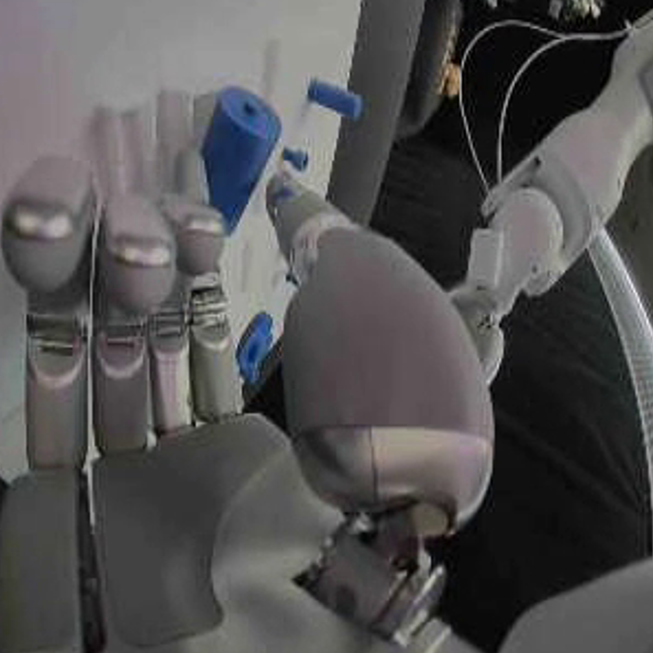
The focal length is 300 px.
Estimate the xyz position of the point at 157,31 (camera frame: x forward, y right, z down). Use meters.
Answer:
(0.080, -0.064, -0.096)

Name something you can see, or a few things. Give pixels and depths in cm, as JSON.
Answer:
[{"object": "cylinder", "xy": [240, 146], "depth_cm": 11.0}]

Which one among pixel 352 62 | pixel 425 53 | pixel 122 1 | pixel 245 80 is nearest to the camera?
pixel 122 1

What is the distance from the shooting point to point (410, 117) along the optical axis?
1240mm

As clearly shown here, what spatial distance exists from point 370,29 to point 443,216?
169.9 cm

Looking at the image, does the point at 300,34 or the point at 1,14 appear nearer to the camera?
the point at 1,14

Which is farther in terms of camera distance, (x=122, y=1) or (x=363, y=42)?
(x=363, y=42)

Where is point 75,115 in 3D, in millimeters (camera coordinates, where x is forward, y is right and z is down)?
(68, -90, -60)

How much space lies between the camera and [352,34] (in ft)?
0.772

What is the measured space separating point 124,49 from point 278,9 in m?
0.106

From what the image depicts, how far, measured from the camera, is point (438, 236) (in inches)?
65.42

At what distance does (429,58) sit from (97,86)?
1446 mm

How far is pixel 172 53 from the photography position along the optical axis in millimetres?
92

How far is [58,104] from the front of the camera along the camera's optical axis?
0.060m

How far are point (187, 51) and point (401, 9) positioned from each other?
1.374ft

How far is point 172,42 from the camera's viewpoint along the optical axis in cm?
8.9

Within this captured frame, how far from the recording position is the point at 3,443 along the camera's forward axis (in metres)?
0.093

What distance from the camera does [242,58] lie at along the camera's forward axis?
0.130m
